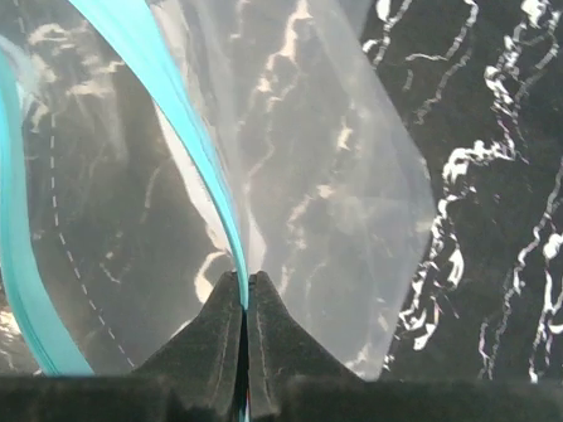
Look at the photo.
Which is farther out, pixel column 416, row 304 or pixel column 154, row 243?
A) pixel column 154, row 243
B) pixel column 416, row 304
B
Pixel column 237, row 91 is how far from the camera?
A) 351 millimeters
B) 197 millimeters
A
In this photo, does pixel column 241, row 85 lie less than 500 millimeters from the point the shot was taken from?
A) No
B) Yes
B
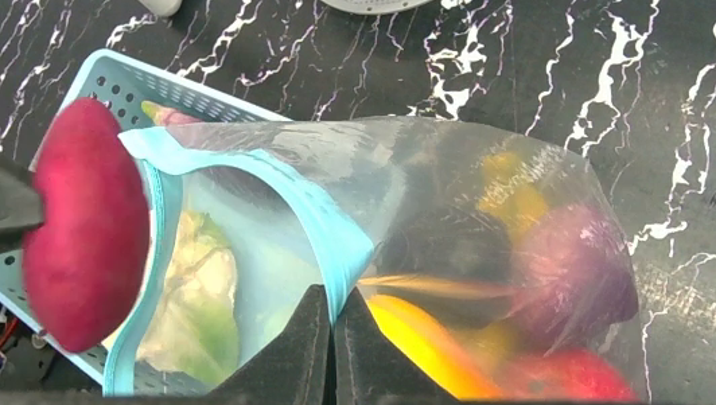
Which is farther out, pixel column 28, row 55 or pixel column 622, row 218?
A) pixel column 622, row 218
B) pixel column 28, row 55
B
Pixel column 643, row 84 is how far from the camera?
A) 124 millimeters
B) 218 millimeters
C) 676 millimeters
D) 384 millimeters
D
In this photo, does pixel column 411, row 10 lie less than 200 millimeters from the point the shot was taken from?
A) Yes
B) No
B
